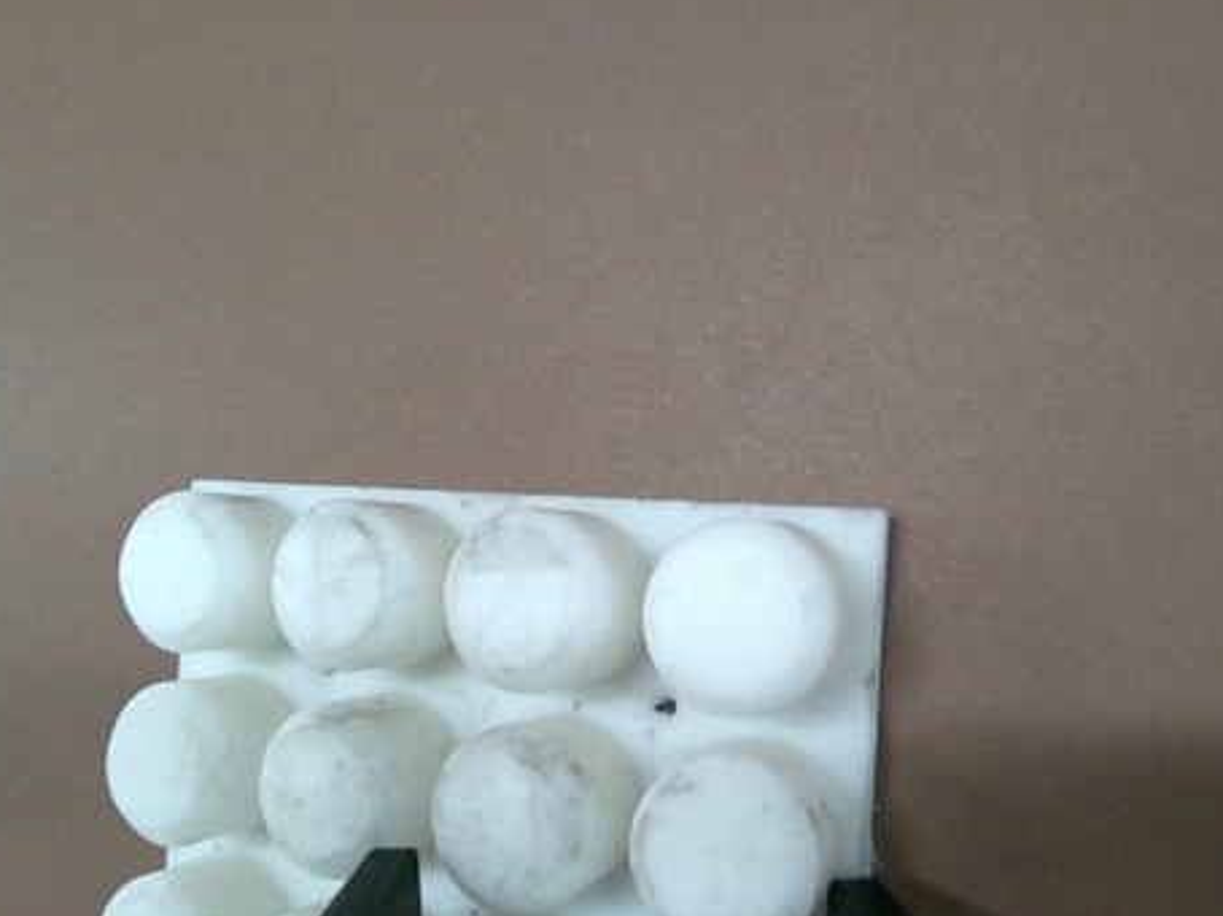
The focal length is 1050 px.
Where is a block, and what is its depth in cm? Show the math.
Position in the image: (604, 704)
Endpoints: (122, 814), (868, 847)
Size in the image = sqrt((868 - 122)^2 + (847 - 814)^2) = 747 px
True size ≈ 11.9 cm
Depth = focal length * true size / size in the image = 1050 * 11.9 / 747 = 16.7 cm
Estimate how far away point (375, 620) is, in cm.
15.8
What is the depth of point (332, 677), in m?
0.174
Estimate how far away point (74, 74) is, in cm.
21.9
